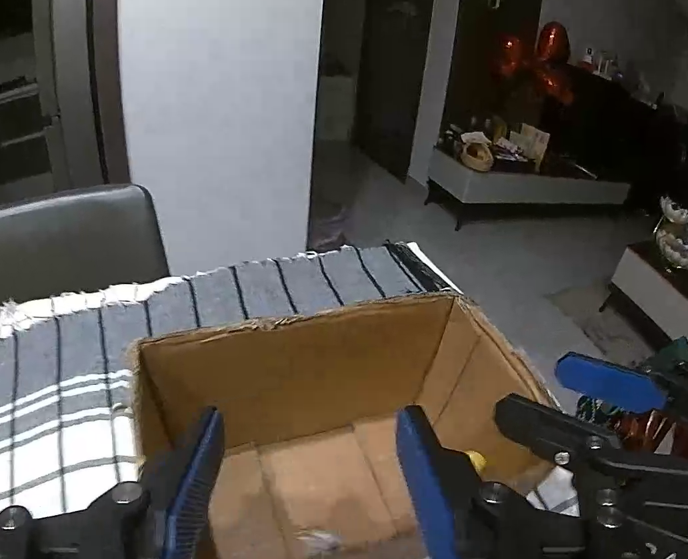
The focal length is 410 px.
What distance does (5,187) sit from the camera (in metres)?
2.288

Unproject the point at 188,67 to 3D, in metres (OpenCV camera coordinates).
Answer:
(-0.430, -0.618, 1.004)

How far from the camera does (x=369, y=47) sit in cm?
293.7

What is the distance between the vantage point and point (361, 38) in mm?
3018

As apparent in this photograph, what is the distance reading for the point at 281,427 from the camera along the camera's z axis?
0.320 metres

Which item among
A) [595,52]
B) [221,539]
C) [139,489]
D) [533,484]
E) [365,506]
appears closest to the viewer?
[139,489]

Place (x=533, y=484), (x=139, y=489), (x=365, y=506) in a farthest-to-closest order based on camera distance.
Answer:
(x=365, y=506) > (x=533, y=484) > (x=139, y=489)

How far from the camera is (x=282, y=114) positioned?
1.211 meters

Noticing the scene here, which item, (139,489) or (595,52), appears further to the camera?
(595,52)

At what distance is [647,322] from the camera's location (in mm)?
1850

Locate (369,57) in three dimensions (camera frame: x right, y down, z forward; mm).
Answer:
(232, -1803, 2975)

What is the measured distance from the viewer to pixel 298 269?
0.567 m

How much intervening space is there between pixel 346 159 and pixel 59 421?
9.919 ft

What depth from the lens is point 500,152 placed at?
7.265ft

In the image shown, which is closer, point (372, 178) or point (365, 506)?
point (365, 506)

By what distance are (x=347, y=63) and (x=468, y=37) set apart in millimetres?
1405

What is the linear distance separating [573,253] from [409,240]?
115.8cm

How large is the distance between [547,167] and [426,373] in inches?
101.87

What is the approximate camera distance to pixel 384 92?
2895mm

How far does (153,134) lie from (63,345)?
885mm

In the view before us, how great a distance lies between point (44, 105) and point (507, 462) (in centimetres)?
157.9

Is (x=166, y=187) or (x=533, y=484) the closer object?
(x=533, y=484)

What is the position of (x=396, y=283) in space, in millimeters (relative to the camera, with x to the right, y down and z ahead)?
(73, 6, 566)
